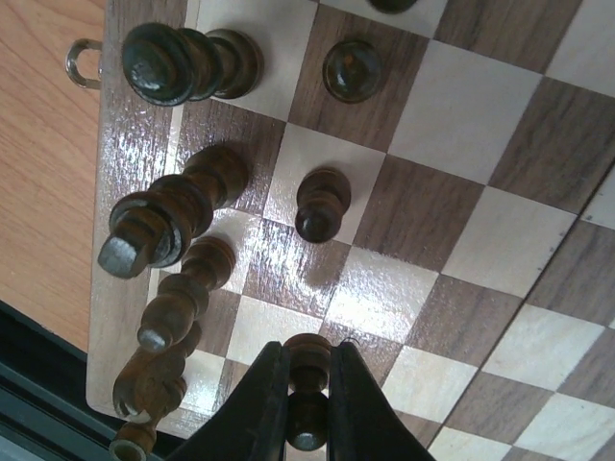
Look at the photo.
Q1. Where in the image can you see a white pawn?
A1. I can't answer that: there isn't a white pawn in the photo.

